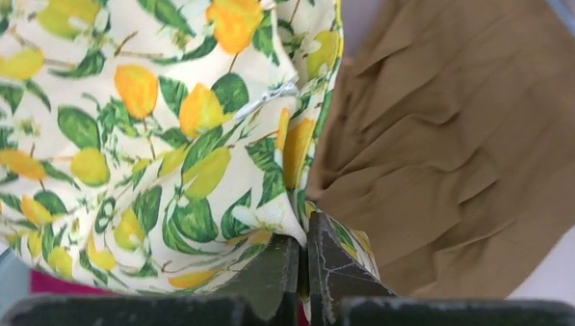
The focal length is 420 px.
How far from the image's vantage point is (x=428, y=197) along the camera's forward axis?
509 millimetres

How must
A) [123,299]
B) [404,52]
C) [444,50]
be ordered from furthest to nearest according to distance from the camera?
[404,52]
[444,50]
[123,299]

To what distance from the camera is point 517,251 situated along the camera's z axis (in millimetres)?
408

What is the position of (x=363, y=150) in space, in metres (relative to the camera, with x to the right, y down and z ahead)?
(0.103, -0.016, 0.557)

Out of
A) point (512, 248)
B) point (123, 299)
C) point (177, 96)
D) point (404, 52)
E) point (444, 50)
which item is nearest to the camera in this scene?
point (123, 299)

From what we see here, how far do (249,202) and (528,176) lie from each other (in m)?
0.340

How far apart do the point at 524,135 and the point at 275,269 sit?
0.362 meters

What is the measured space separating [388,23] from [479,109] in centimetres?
16.1

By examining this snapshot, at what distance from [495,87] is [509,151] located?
6.5cm

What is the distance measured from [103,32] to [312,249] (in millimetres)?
122

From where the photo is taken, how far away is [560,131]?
33.3 centimetres

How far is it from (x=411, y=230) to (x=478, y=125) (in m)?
0.150

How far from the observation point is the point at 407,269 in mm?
509

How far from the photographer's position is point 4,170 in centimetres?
18.3

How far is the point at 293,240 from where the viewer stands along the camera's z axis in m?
0.113

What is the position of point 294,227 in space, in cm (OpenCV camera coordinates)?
(0.2, 1.8, 11.9)

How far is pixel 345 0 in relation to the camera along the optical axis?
0.626 m

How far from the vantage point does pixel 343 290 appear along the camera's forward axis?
0.257 ft

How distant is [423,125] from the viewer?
51.4cm

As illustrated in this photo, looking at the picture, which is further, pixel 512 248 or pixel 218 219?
pixel 512 248

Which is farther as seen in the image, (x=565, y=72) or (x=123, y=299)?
(x=565, y=72)

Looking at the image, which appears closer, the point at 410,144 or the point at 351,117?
the point at 410,144

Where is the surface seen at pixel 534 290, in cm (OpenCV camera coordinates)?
(35.9, 18.5, 57.8)
